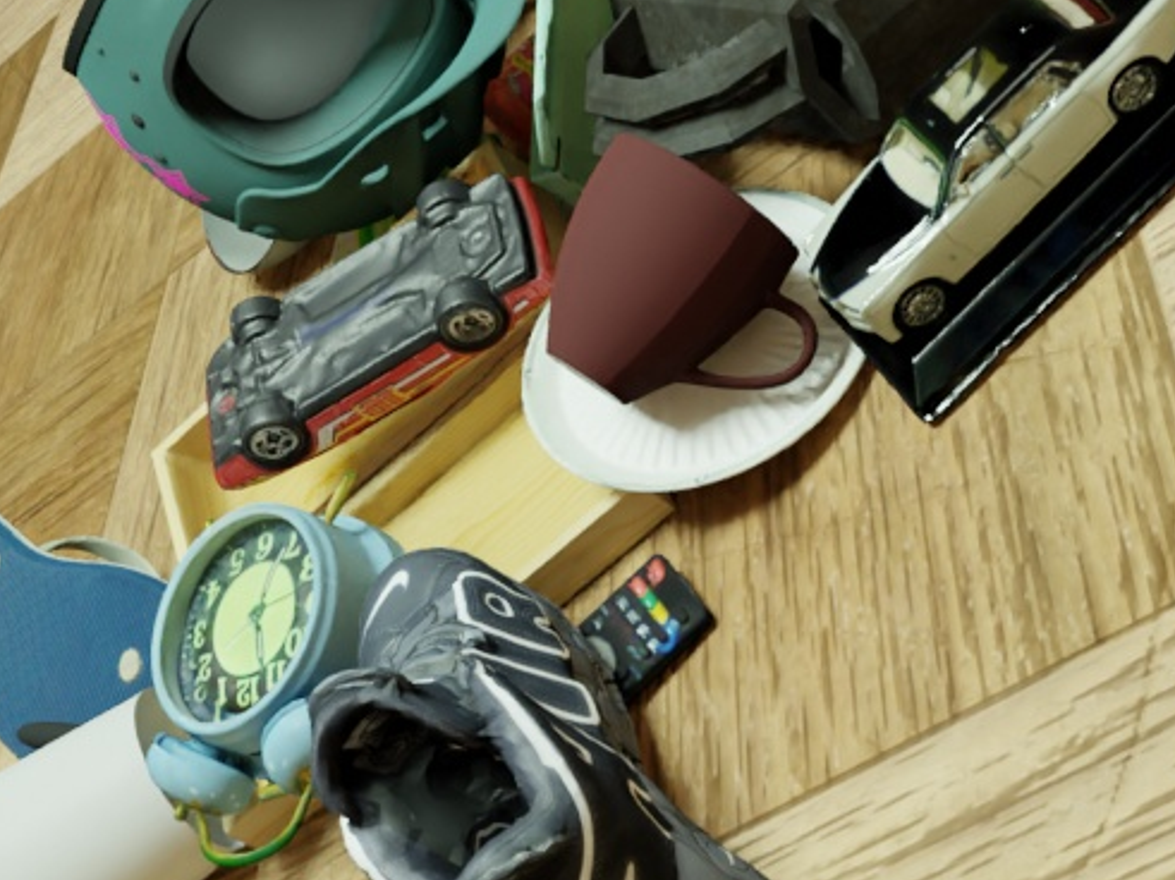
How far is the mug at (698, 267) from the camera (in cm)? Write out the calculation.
Endpoints: (544, 338), (819, 336)
Physical size ~ 10.8 cm
Size in the image = sqrt((819 - 544)**2 + (338 - 336)**2) = 275 px
Focal length ~ 2200 px
Depth = focal length * physical size / size in the image = 2200 * 10.8 / 275 = 86.4 cm
